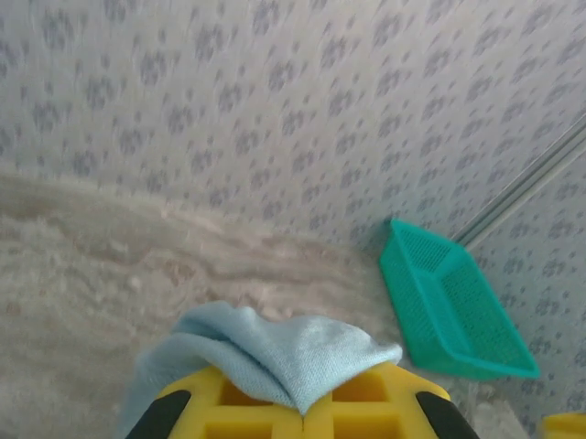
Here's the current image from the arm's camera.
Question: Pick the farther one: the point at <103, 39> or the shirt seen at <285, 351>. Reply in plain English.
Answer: That would be the point at <103, 39>.

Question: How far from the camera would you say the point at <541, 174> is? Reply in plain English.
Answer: The point at <541, 174> sits about 82.3 cm away.

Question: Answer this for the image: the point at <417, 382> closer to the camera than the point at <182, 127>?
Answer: Yes

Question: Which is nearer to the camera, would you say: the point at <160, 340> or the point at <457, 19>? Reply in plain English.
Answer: That's the point at <160, 340>.

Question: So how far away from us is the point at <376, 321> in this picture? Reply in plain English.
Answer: It's 71.4 cm away.

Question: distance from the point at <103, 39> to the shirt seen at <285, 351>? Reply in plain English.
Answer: My estimate is 53.5 cm.

